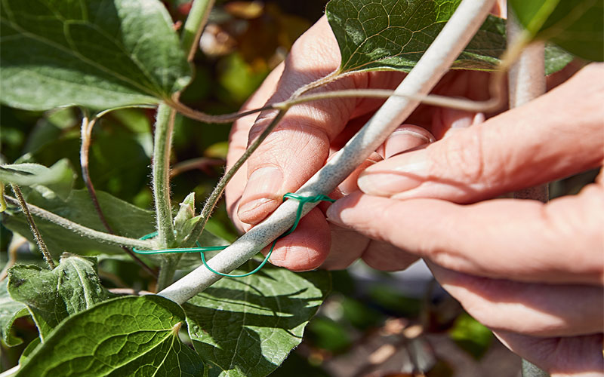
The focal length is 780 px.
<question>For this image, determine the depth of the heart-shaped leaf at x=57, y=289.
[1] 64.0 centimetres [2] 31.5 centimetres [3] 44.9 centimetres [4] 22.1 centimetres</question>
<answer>[4]</answer>
